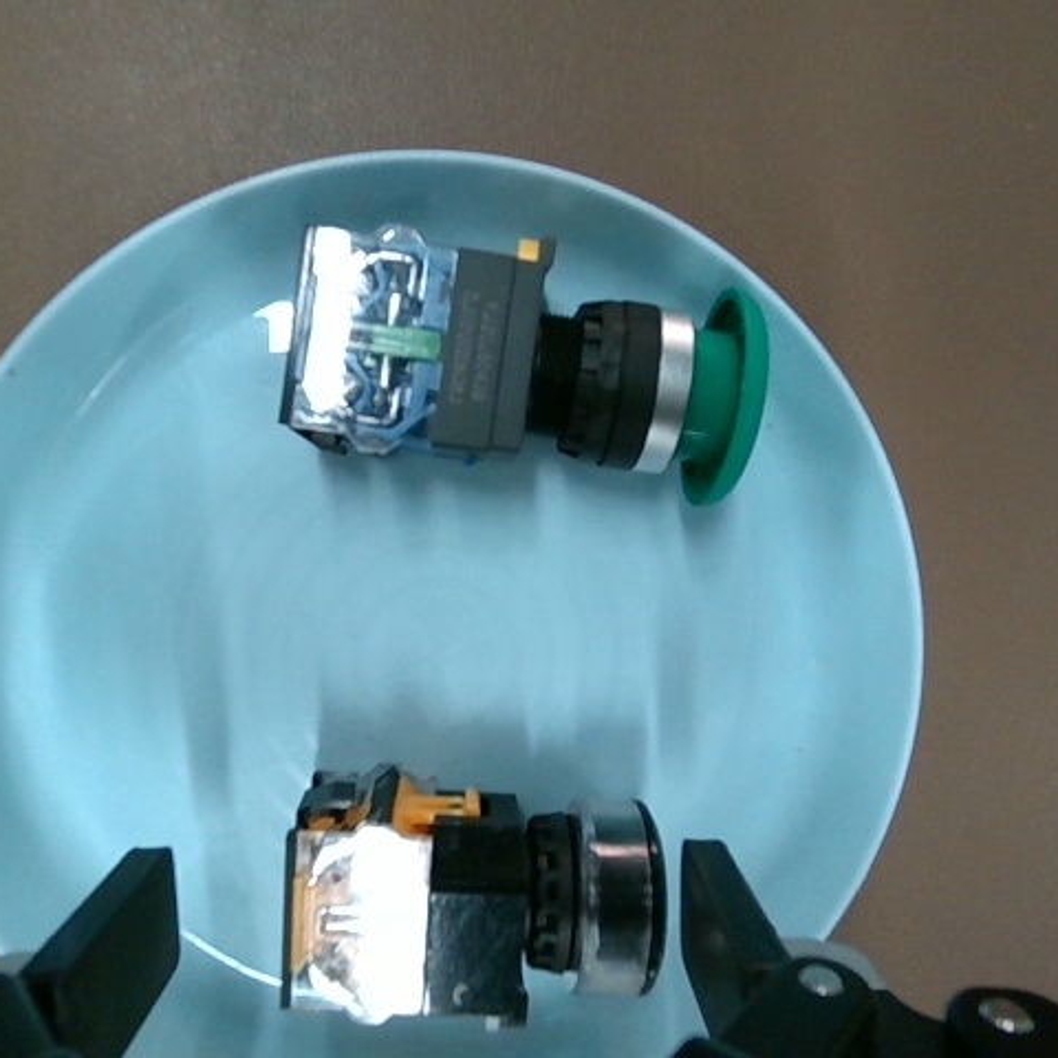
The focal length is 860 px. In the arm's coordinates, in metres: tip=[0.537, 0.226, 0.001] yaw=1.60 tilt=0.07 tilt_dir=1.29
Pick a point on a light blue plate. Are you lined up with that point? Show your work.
Light blue plate: pixel (175, 611)
Going straight down, the gripper lands at: (434, 861)
Offset right in the picture ≈ -0.049 m
Offset up in the picture ≈ 0.048 m
Picture right, in the arm's axes = (cos(yaw), sin(yaw)) = (cos(1.60), sin(1.60)) = (-0.029, 1.000)
Picture up, in the arm's axes = (-sin(yaw), cos(yaw)) = (-1.000, -0.029)
Move = offset right × picture right + offset up × picture up = -0.049 × (-0.029, 1.000) + 0.048 × (-1.000, -0.029) = (-0.047, -0.050) m
Goal = tip + move = (0.537, 0.226) + (-0.047, -0.050) = (0.490, 0.176) m
Length of the move = √((-0.047)² + (-0.050)²) = 0.069 m
Lined up (within 0.02 m)? 0.069 ≥ 0.02, so no
